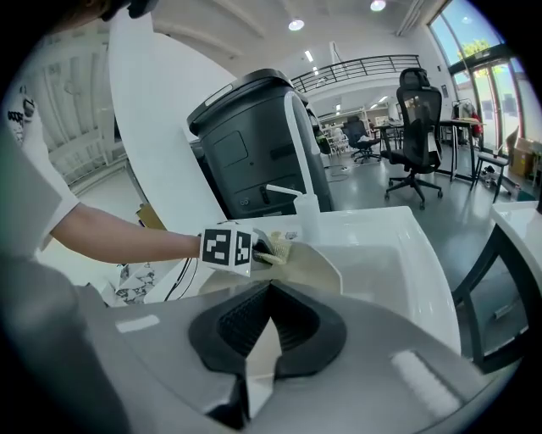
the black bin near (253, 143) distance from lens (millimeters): 468
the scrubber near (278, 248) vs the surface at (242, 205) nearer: scrubber near (278, 248)
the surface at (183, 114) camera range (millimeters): 433
